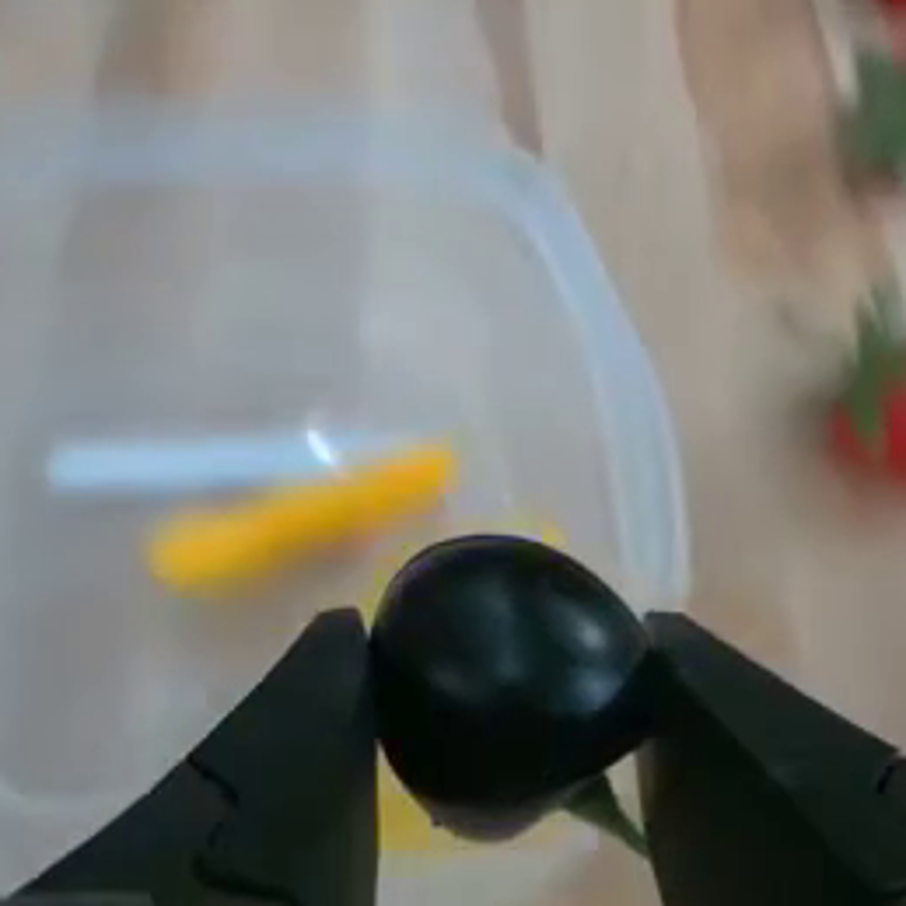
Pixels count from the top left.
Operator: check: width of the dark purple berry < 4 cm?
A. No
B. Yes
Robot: B
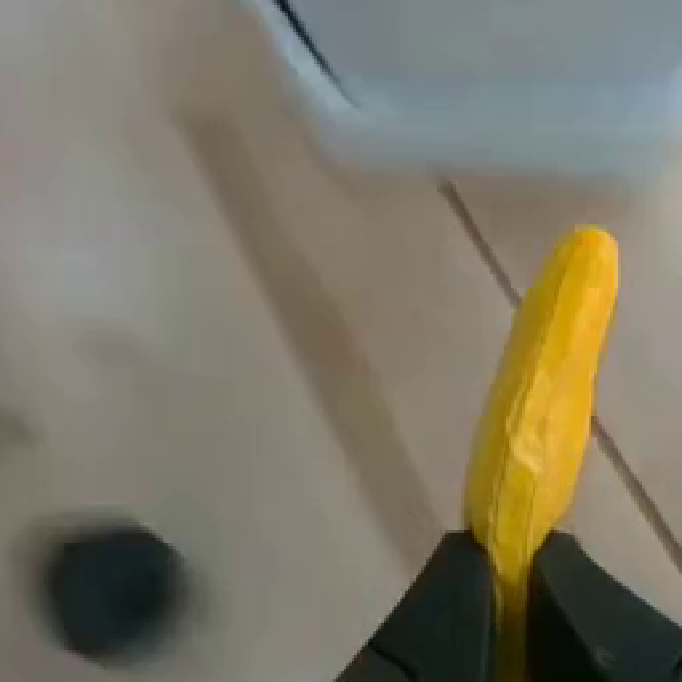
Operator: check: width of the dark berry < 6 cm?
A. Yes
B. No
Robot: A
